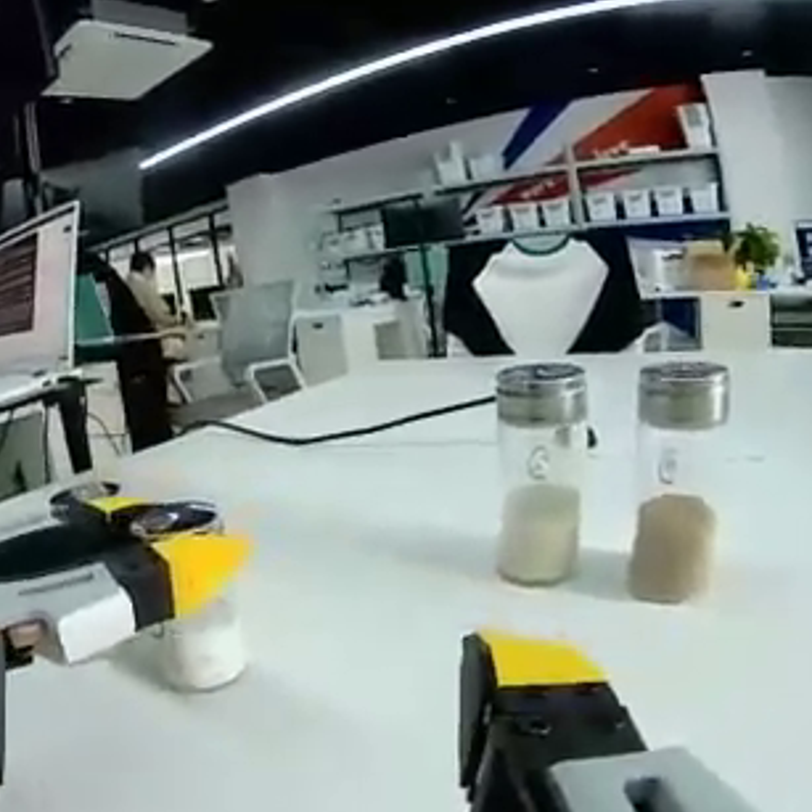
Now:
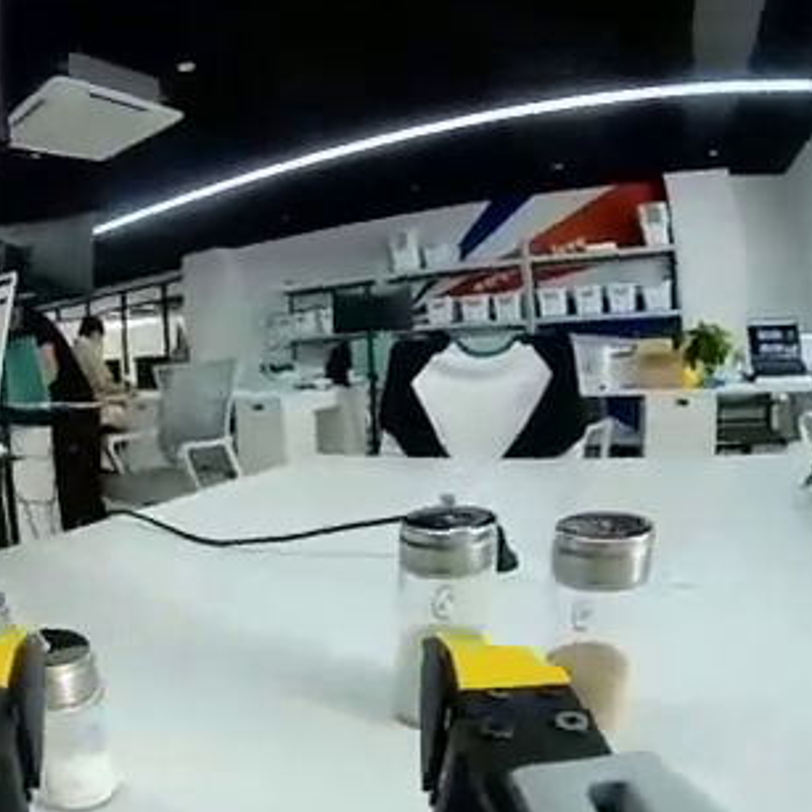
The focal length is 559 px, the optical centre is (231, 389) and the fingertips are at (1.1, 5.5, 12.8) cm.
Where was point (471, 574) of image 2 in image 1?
[565, 425]
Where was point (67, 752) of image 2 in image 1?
[200, 625]
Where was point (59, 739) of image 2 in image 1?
[193, 614]
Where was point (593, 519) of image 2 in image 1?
[673, 365]
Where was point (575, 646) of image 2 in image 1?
[664, 498]
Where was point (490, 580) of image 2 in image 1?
[581, 441]
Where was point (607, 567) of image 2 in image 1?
[689, 405]
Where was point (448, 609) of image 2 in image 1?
[544, 469]
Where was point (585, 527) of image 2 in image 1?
[667, 370]
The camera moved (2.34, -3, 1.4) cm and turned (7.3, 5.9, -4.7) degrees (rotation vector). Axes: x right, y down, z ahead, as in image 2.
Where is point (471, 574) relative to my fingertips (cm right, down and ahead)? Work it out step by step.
Match in image 1: (565, 425)
Lens distortion: too large to triangulate
Depth by eye ≈ 25.2 cm
Right of the camera ≈ 12.1 cm
Down from the camera ≈ 9.4 cm
From the fingertips = (right, down, depth) − fingertips = (12.1, 9.4, 25.2) − (1.1, 5.5, 12.8) = (11.0, 3.9, 12.4) cm
Between the fingers? no
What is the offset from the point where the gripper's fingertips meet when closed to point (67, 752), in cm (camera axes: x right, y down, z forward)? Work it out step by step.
Match in image 1: (200, 625)
Lens distortion: too large to triangulate
Depth by eye ≈ 20.3 cm
Right of the camera ≈ -7.3 cm
Down from the camera ≈ 16.2 cm
From the fingertips = (right, down, depth) − fingertips = (-7.3, 16.2, 20.3) − (1.1, 5.5, 12.8) = (-8.4, 10.7, 7.5) cm
Between the fingers? no
